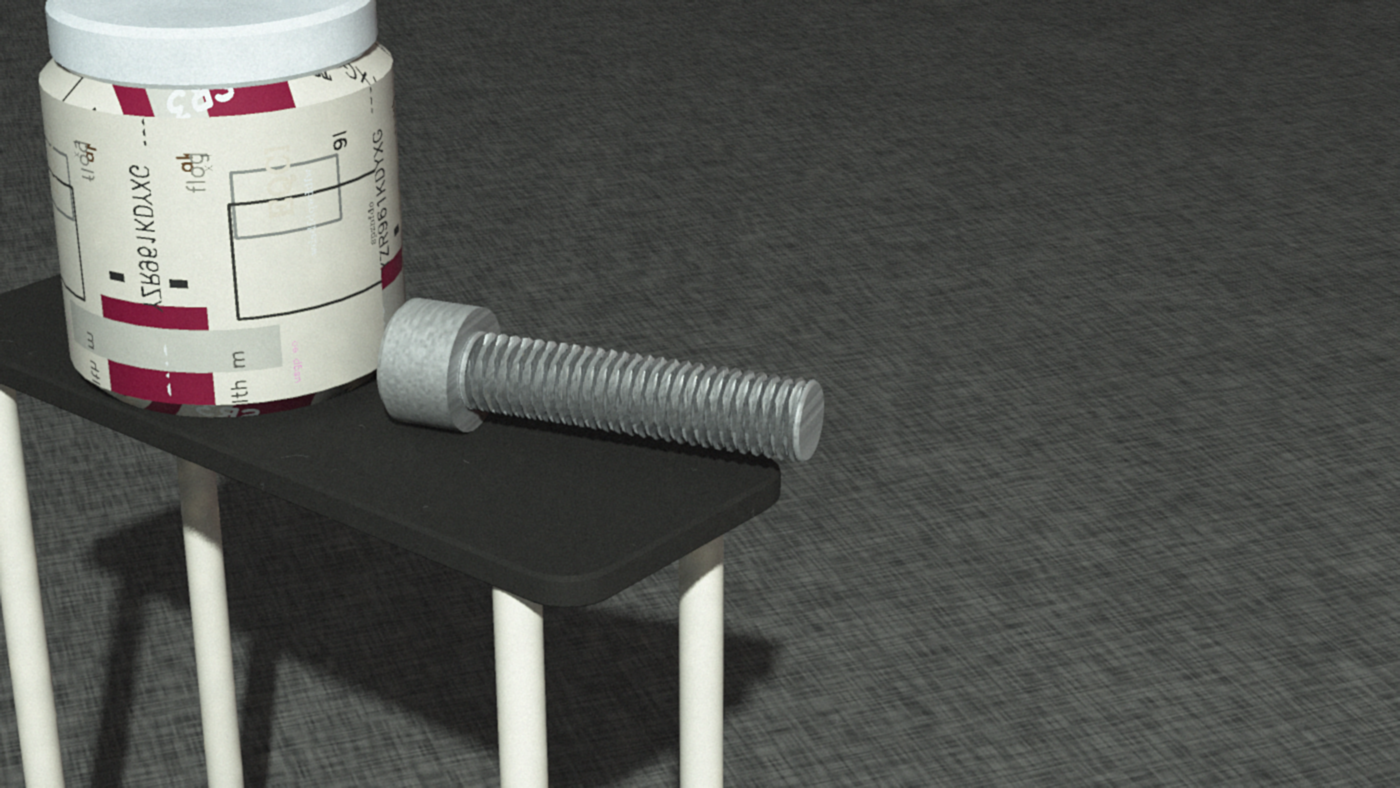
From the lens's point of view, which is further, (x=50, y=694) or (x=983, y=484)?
(x=983, y=484)

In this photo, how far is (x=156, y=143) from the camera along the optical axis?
1.875ft

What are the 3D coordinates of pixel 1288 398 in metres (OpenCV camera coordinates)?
(0.288, 0.002, 1.183)

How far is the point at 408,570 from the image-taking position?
1.020 meters

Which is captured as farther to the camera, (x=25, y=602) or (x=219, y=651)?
(x=219, y=651)

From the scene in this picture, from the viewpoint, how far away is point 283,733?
2.953 feet

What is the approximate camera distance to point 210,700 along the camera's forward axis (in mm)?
754

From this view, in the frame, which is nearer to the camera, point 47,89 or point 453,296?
point 47,89

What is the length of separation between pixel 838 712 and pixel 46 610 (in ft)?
1.082

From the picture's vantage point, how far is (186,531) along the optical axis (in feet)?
2.402

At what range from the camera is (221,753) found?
0.762m

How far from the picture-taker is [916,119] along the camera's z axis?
1610 mm

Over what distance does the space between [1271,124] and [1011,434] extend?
54.5 cm

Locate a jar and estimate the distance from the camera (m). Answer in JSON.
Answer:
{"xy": [223, 198], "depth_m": 0.577}

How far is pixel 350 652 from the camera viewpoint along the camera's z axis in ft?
3.136

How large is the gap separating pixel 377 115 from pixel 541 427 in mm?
87

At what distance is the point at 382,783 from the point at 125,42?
0.375 meters

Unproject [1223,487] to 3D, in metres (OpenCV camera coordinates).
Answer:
(0.236, 0.042, 1.092)
